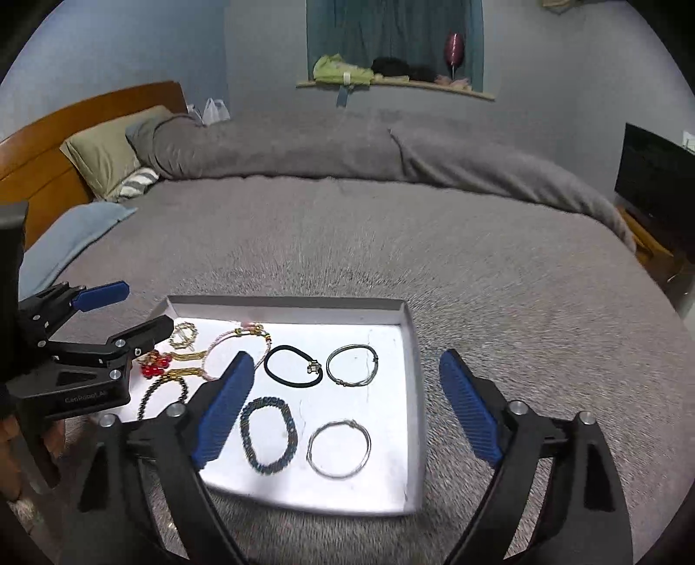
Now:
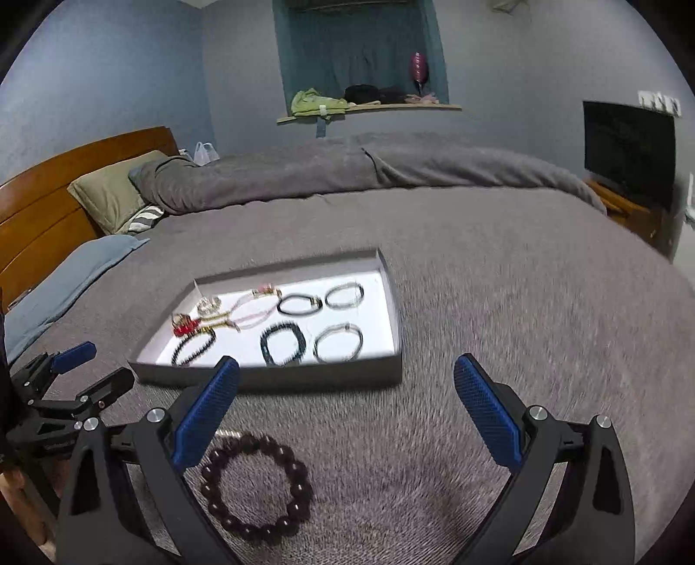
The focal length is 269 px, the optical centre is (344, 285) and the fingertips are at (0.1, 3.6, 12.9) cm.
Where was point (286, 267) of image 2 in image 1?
[281, 303]
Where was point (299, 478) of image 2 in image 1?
out of view
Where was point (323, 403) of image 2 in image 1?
[315, 530]
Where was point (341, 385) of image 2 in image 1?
[338, 515]
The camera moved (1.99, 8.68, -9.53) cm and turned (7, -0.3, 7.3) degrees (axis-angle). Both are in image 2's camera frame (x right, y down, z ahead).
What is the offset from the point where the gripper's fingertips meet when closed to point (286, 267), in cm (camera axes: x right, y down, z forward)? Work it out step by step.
In image 1: (281, 303)
Lens distortion: small
Corrected for the turn = (281, 303) rotated by (-7, 0.3, -7.3) degrees = (286, 344)
Disparity in y = 344 - 267 = 77 px
Pixels from centre = 344 - 285 = 59 px
Depth = (focal length × move down - pixels from centre × move ahead) / disparity = (269 × 8.68 - 59 × (-9.53)) / 77 = (2334.92 - (-562.27)) / 77 = 2897.19 / 77 = 37.6 cm
Right of the camera ≈ -8.3 cm
Down from the camera ≈ -2.6 cm
From the fingertips = (right, down, depth) - fingertips = (-8.3, -2.6, 37.6) - (0.1, 3.6, 12.9) = (-8.4, -6.2, 24.7) cm
Would closing now pinch that exact spot? no
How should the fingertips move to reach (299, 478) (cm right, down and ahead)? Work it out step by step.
In image 1: out of view, so can't triangulate
Estimated depth ≈ 14.1 cm
Right of the camera ≈ -3.0 cm
Down from the camera ≈ 12.6 cm
From the fingertips = (right, down, depth) - fingertips = (-3.0, 12.6, 14.1) - (0.1, 3.6, 12.9) = (-3.1, 9.0, 1.2) cm
Would closing now pinch that exact spot? no
